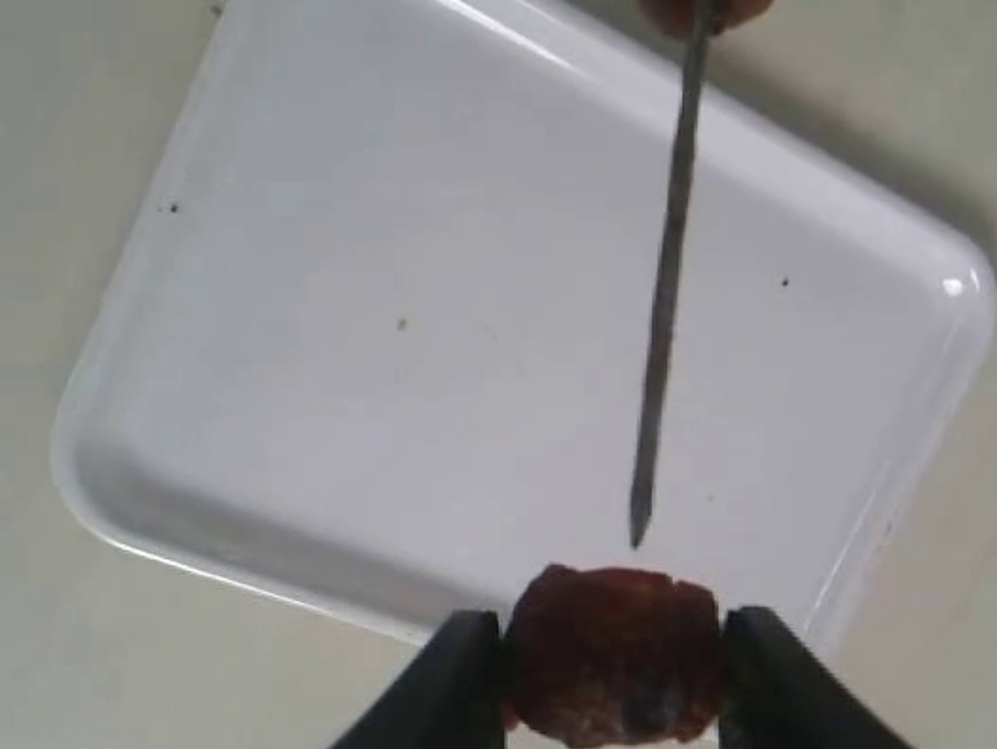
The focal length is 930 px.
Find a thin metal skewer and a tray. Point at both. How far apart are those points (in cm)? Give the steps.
Thin metal skewer: pixel (651, 416), depth ≈ 31.2 cm
Tray: pixel (351, 402), depth ≈ 28.7 cm
Gap across the image ≈ 9.3 cm
Depth gap = 31.2 - 28.7 = 2.5 cm
Total distance = sqrt(gap across the image^2 + depth gap^2) = sqrt(9.3^2 + 2.5^2) = 9.6 cm
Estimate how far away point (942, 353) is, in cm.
33.3
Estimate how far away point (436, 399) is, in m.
0.293
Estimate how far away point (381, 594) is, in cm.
30.0
